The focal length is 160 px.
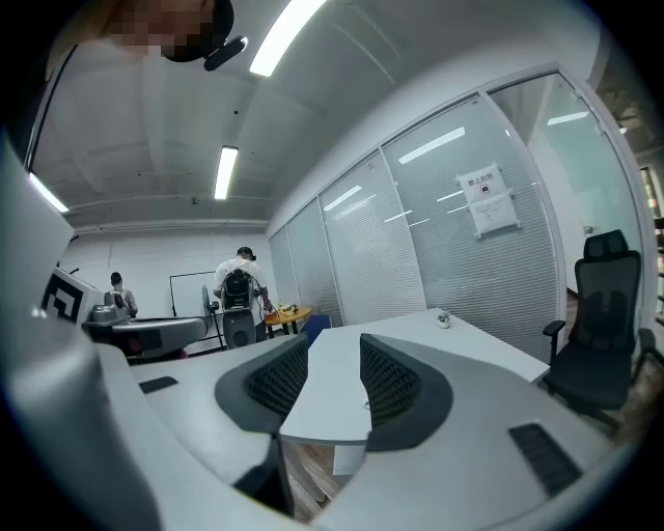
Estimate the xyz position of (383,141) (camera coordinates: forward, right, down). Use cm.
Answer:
(142.3, 54.0, -129.9)

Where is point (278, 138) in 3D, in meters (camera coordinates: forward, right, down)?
(2.526, -1.080, -2.405)

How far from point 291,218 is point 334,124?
1.895 meters

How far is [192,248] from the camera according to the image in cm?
327.3

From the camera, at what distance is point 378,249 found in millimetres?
1676

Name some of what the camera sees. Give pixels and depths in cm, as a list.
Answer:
- table [333, 399]: 48.0 cm

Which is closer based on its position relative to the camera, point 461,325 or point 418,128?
point 461,325

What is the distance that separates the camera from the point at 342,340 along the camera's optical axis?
1.058m

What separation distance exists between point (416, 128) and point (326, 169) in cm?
140.6

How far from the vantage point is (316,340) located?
115.3 cm

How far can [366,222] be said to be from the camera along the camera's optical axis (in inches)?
68.91

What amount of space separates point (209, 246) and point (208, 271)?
2.227 feet

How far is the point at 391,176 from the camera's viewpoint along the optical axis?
4.701 feet

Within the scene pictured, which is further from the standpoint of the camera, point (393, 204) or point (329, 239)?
point (329, 239)

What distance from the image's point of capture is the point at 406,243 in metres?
1.424

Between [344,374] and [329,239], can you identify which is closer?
[344,374]

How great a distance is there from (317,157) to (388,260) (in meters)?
2.057

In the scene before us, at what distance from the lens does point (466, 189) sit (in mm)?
965
